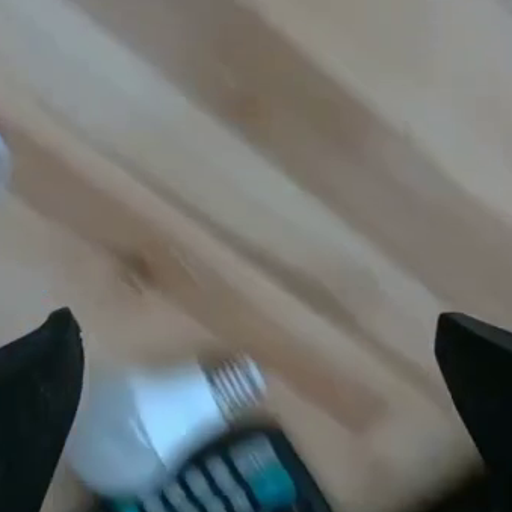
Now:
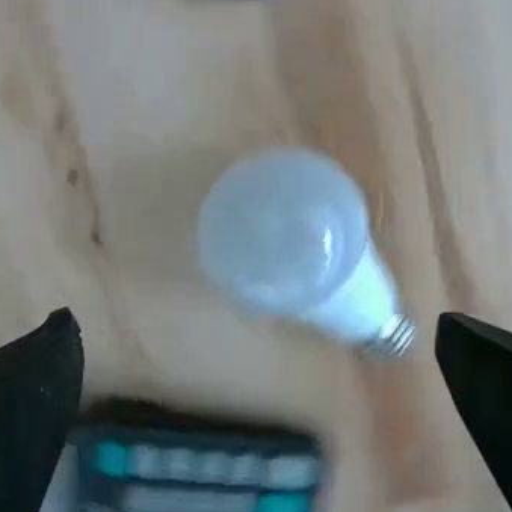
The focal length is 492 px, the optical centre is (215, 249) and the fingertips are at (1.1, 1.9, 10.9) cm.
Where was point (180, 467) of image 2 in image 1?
[179, 500]
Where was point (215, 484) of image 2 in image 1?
[210, 494]
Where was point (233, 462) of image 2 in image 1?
[209, 472]
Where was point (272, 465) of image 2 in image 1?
[236, 459]
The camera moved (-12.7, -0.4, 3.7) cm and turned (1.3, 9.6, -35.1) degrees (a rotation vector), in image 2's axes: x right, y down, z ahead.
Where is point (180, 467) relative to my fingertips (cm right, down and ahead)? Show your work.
Match in image 1: (179, 500)
Lens distortion: small
With the camera's turn undone = (179, 500) rotated by (-1.3, -9.6, 35.1) degrees = (-54, 431)
Parallax in x = -54 − 180 = -234 px
Pixels from centre = -54 − 215 = -269 px
Depth = (focal length × move right − pixels from centre × move ahead) ÷ parallax = (492 × (-12.7) − (-269) × 3.7) ÷ (-234) = (-6248.4 − (-995.3)) ÷ (-234) = -5253.1 ÷ (-234) = 22.4 cm
Right of the camera = (x − centre x) × depth ÷ focal length = (180 − 215) × 22.4 ÷ 492 = -1.6 cm
Down from the camera = (y − centre y) × depth ÷ focal length = (467 − 249) × 22.4 ÷ 492 = 9.9 cm
From the fingertips = (right, down, depth) − fingertips = (-1.6, 9.9, 22.4) − (1.1, 1.9, 10.9) = (-2.7, 8.0, 11.5) cm
Would closing now pinch that exact spot? no
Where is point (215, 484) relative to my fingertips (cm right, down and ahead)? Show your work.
Match in image 1: (210, 494)
Lens distortion: small
With the camera's turn undone = (210, 494) rotated by (-1.3, -9.6, 35.1) degrees = (-21, 442)
Parallax in x = -21 − 215 = -236 px
Pixels from centre = -21 − 215 = -236 px
Depth = (focal length × move right − pixels from centre × move ahead) ÷ parallax = (492 × (-12.7) − (-236) × 3.7) ÷ (-236) = (-6248.4 − (-873.2)) ÷ (-236) = -5375.2 ÷ (-236) = 22.8 cm
Right of the camera = (x − centre x) × depth ÷ focal length = (215 − 215) × 22.8 ÷ 492 = 0.0 cm
Down from the camera = (y − centre y) × depth ÷ focal length = (484 − 249) × 22.8 ÷ 492 = 10.9 cm
From the fingertips = (right, down, depth) − fingertips = (0.0, 10.9, 22.8) − (1.1, 1.9, 10.9) = (-1.1, 9.0, 11.9) cm
Would closing now pinch that exact spot? no
